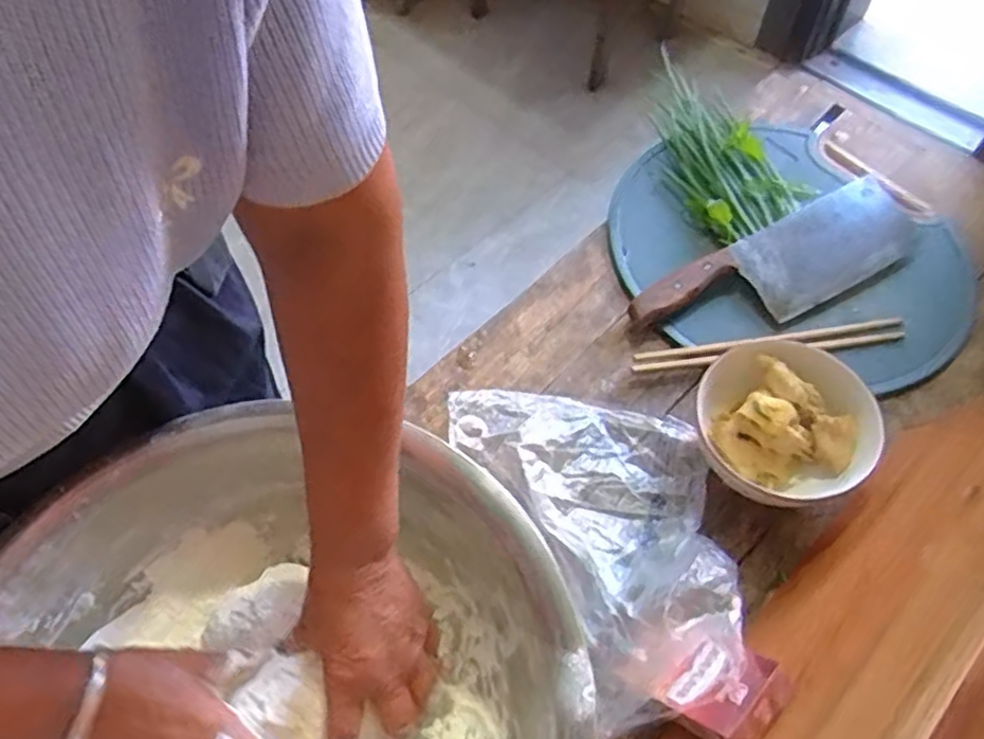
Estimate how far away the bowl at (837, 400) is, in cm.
59.8
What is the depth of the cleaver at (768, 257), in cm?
70.2
